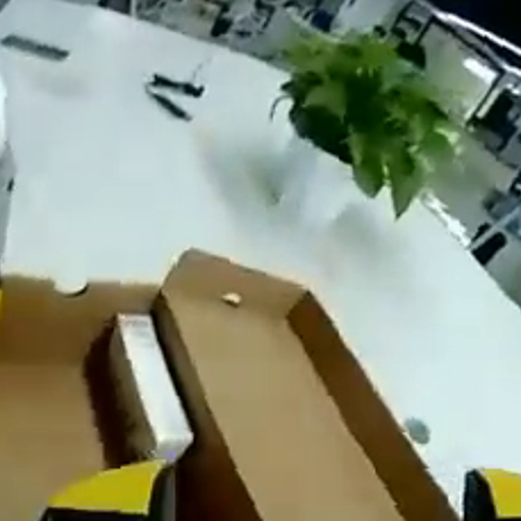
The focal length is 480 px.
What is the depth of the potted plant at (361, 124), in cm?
77.7
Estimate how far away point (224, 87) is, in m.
1.302
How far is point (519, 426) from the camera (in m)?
0.645
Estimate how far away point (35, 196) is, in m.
0.515
